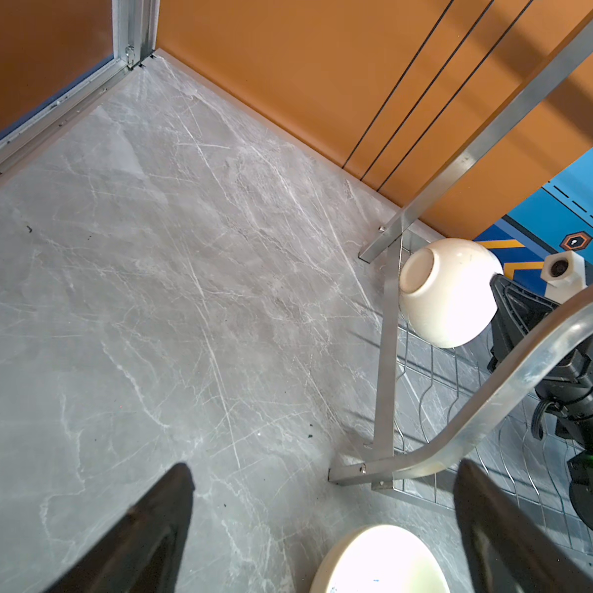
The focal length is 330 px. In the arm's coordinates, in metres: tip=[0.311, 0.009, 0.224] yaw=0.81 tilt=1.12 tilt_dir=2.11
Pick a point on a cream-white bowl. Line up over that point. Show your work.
Cream-white bowl: at (446, 299)
Going straight down, the gripper lands at: (192, 506)
Offset right in the image ≈ 0.190 m
Offset up in the image ≈ 0.164 m
Image right, in the arm's axes = (cos(yaw), sin(yaw)) = (cos(0.81), sin(0.81)) = (0.689, 0.724)
Image up, in the arm's axes = (-sin(yaw), cos(yaw)) = (-0.724, 0.689)
Move = offset right × image right + offset up × image up = 0.190 × (0.689, 0.724) + 0.164 × (-0.724, 0.689) = (0.012, 0.251) m
Target = tip + move = (0.311, 0.009) + (0.012, 0.251) = (0.323, 0.260) m
Length of the move = √(0.012² + 0.251²) = 0.251 m
Lined up before the move (within 0.02 m)? 0.251 ≥ 0.02, so no
